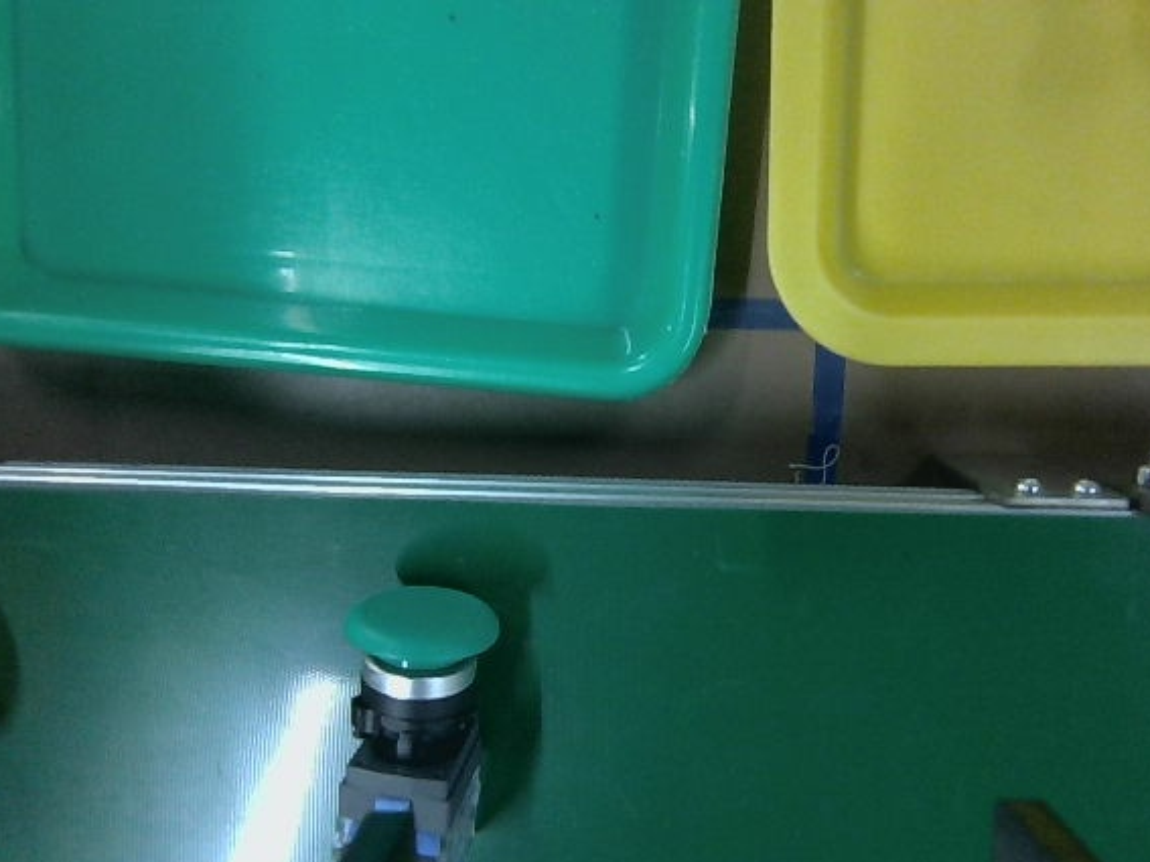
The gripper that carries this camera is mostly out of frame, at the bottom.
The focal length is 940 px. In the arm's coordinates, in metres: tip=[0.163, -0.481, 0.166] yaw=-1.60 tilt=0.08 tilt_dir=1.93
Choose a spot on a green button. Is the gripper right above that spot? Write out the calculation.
Green button: pixel (418, 627)
Going straight down, the gripper lands at: (701, 651)
Error right in the picture ≈ -0.070 m
Error up in the picture ≈ 0.013 m
Picture right, in the arm's axes = (cos(yaw), sin(yaw)) = (cos(-1.60), sin(-1.60)) = (-0.029, -1.000)
Picture up, in the arm's axes = (-sin(yaw), cos(yaw)) = (1.000, -0.029)
Move = error right × picture right + error up × picture up = -0.070 × (-0.029, -1.000) + 0.013 × (1.000, -0.029) = (0.015, 0.070) m
Goal = tip + move = (0.163, -0.481) + (0.015, 0.070) = (0.178, -0.411) m
Distance to move = √(0.015² + 0.070²) = 0.072 m
Lined up (within 0.02 m)? 0.072 ≥ 0.02, so no
